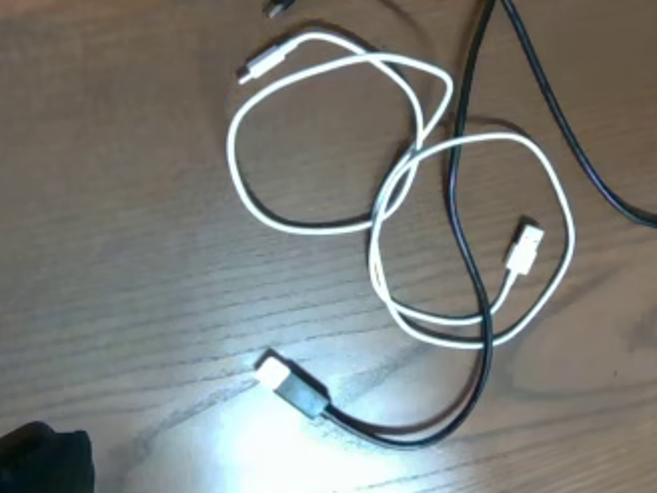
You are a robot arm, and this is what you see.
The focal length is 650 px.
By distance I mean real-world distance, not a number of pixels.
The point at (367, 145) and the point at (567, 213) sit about 119 millimetres from each other.
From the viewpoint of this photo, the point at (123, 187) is 303 millimetres away.
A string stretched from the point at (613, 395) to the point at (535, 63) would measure 201 millimetres.
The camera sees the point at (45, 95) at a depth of 290 millimetres.
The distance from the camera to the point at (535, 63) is 327 millimetres.
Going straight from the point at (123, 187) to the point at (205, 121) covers 47 millimetres.
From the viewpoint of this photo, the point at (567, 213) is 347 millimetres away.
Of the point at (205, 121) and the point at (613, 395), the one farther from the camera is the point at (613, 395).
